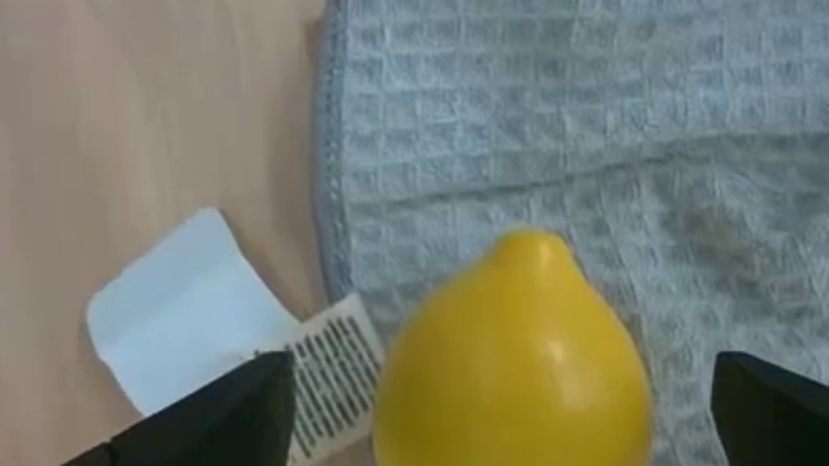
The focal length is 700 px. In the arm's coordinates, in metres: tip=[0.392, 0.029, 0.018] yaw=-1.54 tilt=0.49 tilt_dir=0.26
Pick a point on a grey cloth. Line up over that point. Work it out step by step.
Grey cloth: pixel (685, 73)
Going straight down, the gripper lands at: (526, 380)
Error right in the image ≈ 0.030 m
Error up in the image ≈ 0.055 m
Image right, in the arm's axes = (cos(yaw), sin(yaw)) = (cos(-1.54), sin(-1.54)) = (0.031, -1.000)
Image up, in the arm's axes = (-sin(yaw), cos(yaw)) = (1.000, 0.031)
Move = error right · image right + error up · image up = 0.030 · (0.031, -1.000) + 0.055 · (1.000, 0.031) = (0.056, -0.028) m
New position = tip + move = (0.392, 0.029) + (0.056, -0.028) = (0.448, 0.001) m
Distance to move = √(0.056² + (-0.028)²) = 0.063 m
Lined up before the move (within 0.02 m)? 0.063 ≥ 0.02, so no
